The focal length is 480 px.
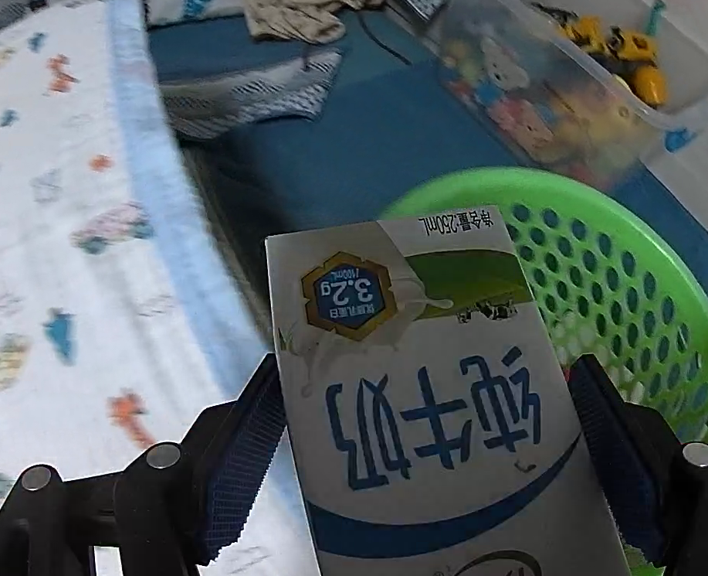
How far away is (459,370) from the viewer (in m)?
0.102

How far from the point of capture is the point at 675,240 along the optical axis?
0.674 meters

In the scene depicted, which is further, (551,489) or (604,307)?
(604,307)

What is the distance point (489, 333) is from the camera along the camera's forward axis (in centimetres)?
10.6

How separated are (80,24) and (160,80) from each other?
0.427 m

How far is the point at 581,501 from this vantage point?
0.281 feet

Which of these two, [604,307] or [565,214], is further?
[604,307]

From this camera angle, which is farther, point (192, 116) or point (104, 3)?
point (192, 116)

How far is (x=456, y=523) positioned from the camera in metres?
0.086

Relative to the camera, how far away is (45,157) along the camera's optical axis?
26.1 cm

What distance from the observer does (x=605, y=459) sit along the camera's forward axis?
0.276 feet

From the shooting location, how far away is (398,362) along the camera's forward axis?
0.104 metres

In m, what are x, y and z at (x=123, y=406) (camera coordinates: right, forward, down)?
(-0.111, 0.204, 0.058)

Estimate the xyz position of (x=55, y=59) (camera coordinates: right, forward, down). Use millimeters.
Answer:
(-256, 304, -175)

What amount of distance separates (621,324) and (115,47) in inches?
18.15

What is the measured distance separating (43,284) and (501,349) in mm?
240

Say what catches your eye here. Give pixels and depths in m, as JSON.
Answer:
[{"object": "milk carton", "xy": [429, 433], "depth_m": 0.096}]

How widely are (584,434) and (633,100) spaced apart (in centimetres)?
51.2
